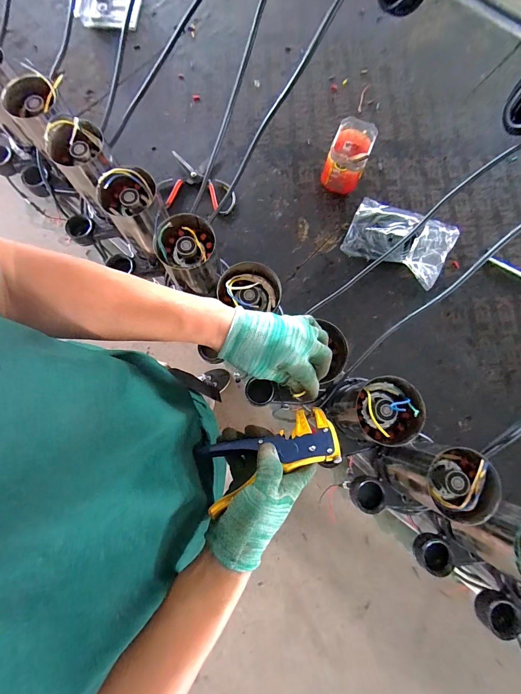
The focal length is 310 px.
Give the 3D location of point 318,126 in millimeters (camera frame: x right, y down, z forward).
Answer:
(130, -489, 697)

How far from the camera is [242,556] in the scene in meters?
0.305

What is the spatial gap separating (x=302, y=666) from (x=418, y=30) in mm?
1980

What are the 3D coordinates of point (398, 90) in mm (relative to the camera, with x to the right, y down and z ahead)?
(325, -606, 744)

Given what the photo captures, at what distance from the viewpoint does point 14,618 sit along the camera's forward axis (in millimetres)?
152

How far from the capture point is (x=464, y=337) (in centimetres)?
61.5

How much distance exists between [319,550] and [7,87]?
5.224 feet

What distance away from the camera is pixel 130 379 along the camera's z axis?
1.121 ft

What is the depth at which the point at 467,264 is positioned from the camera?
0.646 meters

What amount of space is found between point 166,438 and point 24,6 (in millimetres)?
1130

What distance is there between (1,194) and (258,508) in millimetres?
2004

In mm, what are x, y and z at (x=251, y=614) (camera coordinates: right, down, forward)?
(-35, 1021, 1201)

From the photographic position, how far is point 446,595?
1201 mm

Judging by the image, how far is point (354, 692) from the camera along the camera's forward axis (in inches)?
42.89

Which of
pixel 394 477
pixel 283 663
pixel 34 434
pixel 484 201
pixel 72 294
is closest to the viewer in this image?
pixel 34 434

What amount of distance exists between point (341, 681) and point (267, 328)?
56.18 inches

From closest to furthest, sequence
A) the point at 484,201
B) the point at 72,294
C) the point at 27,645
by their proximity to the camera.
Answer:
the point at 27,645 < the point at 72,294 < the point at 484,201

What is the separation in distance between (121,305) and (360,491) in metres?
0.463

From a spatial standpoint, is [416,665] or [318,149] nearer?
[318,149]

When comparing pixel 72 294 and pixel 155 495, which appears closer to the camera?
pixel 155 495

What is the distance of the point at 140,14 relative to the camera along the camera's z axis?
0.770 m

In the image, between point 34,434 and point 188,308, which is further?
point 188,308

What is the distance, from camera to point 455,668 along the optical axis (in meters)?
1.195
